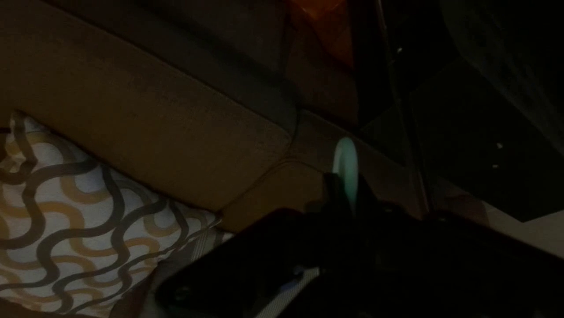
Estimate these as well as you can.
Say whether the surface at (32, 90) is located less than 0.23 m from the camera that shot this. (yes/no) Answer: No
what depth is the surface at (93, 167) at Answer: About 60.1 cm
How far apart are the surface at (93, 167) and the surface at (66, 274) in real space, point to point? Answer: About 23.9 cm
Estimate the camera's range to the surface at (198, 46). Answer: About 56.6 cm
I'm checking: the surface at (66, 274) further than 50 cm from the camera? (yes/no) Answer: Yes
